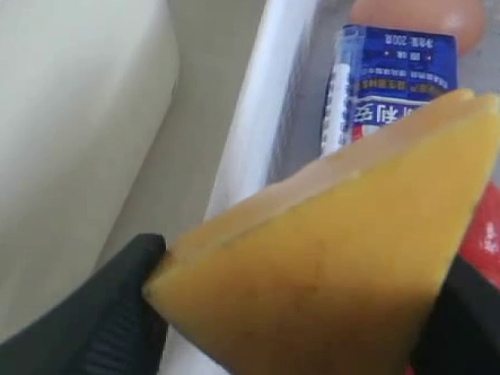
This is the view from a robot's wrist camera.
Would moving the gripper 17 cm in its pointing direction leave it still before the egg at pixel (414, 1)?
No.
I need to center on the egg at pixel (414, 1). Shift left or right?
Right.
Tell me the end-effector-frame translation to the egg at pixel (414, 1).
5.3 cm to the right, 3.9 cm up and 12.8 cm forward.
